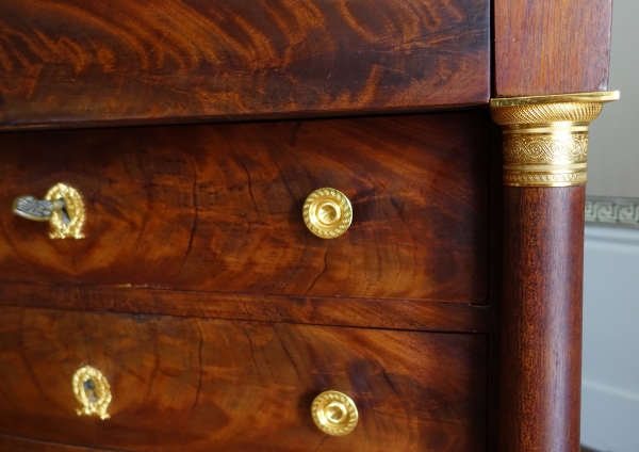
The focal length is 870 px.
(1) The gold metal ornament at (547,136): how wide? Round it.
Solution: 0.10 m
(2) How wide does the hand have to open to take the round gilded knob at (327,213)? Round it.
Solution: 0.04 m
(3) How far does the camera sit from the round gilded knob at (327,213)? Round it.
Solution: 0.72 m
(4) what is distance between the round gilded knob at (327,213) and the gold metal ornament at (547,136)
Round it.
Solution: 0.19 m
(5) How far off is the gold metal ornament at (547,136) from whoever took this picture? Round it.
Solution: 0.64 m
